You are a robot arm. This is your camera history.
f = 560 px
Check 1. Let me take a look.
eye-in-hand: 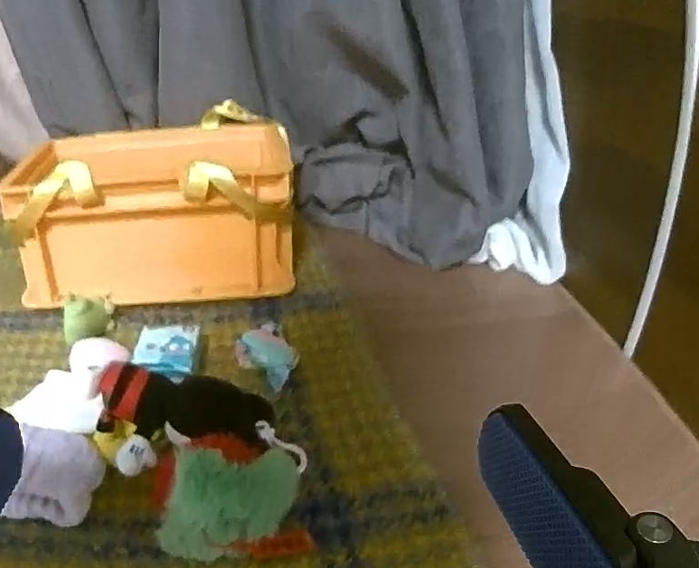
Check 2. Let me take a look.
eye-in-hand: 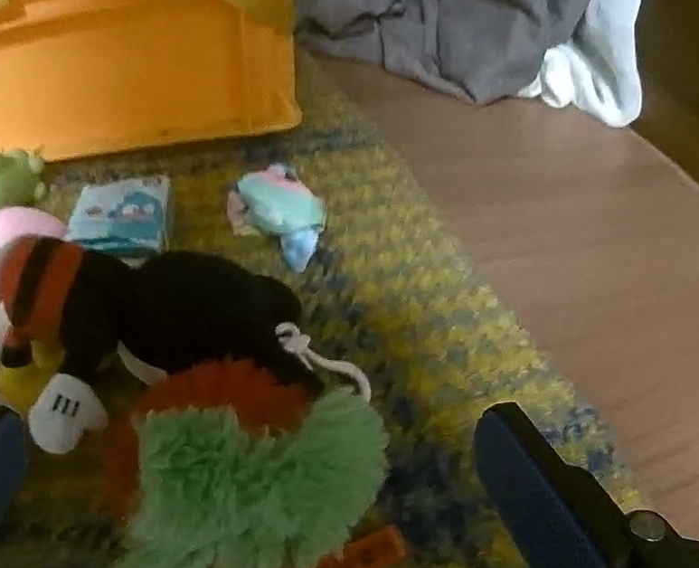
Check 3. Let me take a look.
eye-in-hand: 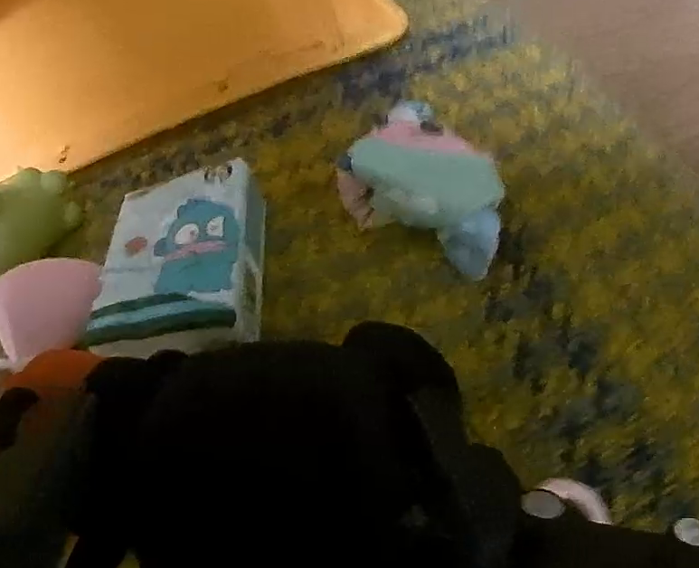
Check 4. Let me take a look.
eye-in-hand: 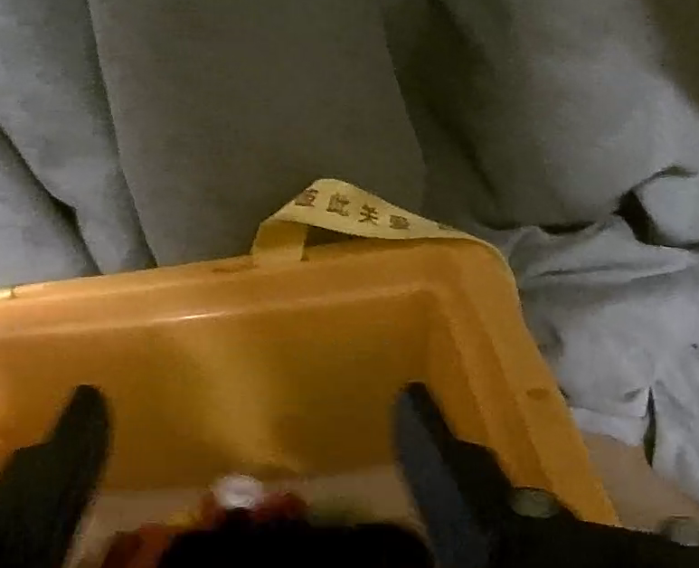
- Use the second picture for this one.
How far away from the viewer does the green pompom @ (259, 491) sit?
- The distance between the lens and the green pompom @ (259, 491) is 13.5 cm.
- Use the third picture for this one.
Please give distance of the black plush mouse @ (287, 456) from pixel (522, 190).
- The distance of the black plush mouse @ (287, 456) from pixel (522, 190) is about 13.5 cm.
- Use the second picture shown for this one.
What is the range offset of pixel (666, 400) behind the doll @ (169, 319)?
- The depth of pixel (666, 400) exceeds that of the doll @ (169, 319) by 4.9 cm.
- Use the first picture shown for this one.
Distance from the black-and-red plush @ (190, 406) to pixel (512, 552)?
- The direct distance between pixel (512, 552) and the black-and-red plush @ (190, 406) works out to 23.1 cm.
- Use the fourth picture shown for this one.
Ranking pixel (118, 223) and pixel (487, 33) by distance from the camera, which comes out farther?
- Of pixel (118, 223) and pixel (487, 33), the more distant from the viewpoint is pixel (118, 223).
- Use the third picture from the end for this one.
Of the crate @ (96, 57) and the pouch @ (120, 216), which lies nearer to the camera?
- Checking the crate @ (96, 57) against the pouch @ (120, 216), the one with less depth is the pouch.
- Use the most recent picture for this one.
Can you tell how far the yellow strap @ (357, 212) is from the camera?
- The camera sees the yellow strap @ (357, 212) at a depth of 20.9 cm.
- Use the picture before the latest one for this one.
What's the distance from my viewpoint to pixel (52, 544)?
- Along the camera's viewing axis, pixel (52, 544) is 6.6 cm out.
